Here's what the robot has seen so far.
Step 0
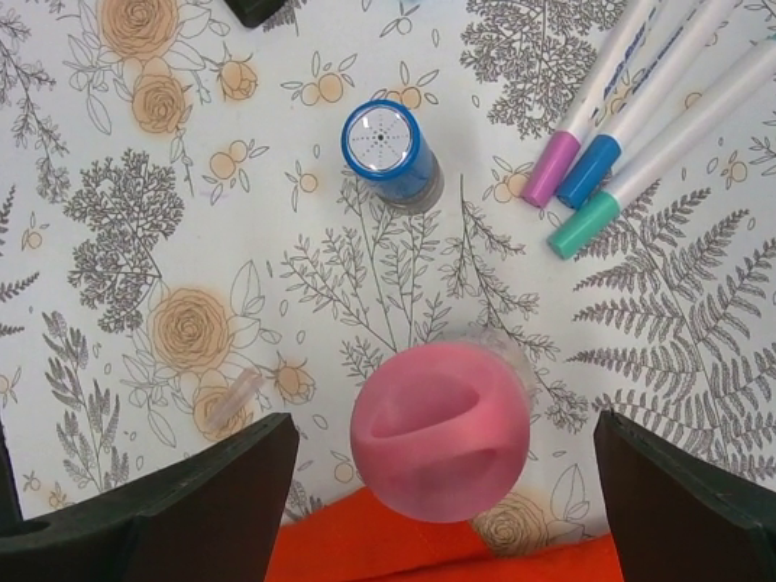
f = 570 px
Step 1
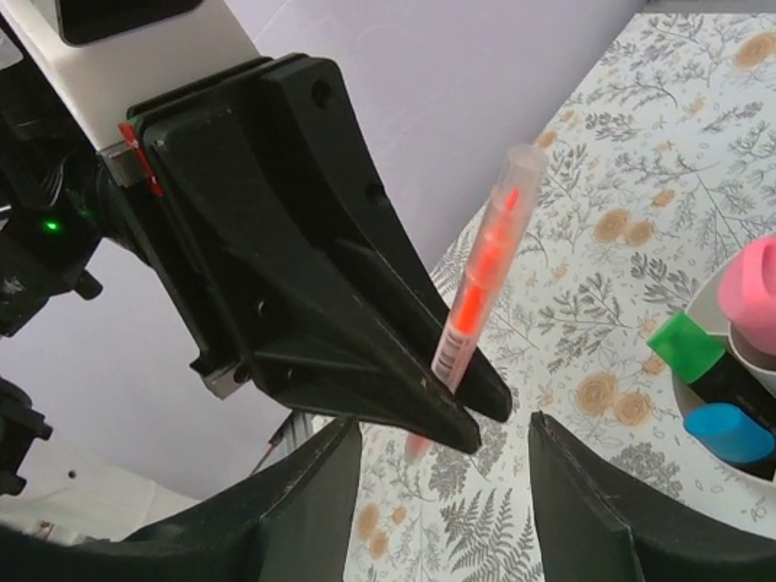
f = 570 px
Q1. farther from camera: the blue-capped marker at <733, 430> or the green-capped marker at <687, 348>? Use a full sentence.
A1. Comparing the blue-capped marker at <733, 430> with the green-capped marker at <687, 348>, the object at greater depth is the green-capped marker.

